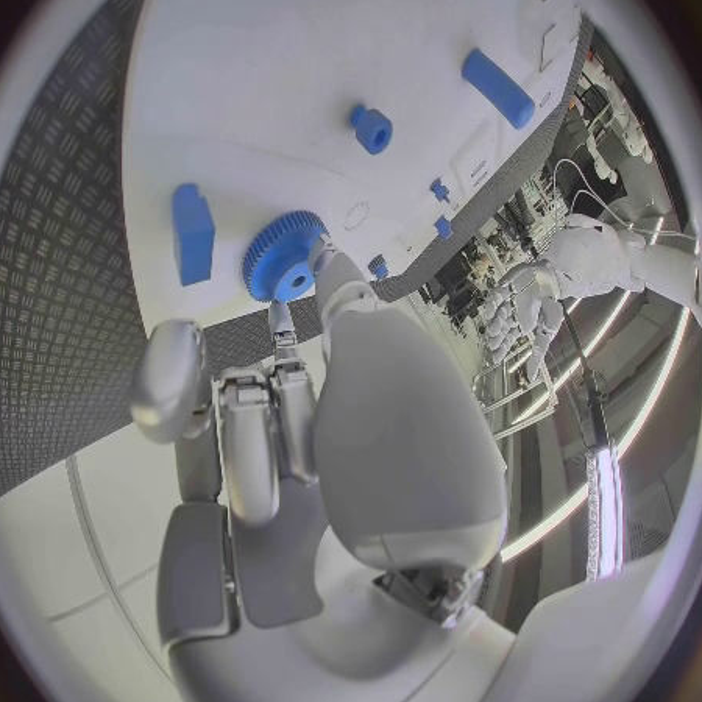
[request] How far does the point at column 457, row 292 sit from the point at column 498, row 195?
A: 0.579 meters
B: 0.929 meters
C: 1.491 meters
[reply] C
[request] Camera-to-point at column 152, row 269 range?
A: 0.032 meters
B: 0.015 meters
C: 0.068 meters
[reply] C
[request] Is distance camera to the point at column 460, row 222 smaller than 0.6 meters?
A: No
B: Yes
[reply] B
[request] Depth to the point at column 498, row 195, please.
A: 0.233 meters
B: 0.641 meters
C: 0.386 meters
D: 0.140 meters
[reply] C
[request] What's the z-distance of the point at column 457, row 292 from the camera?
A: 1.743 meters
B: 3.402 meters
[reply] A
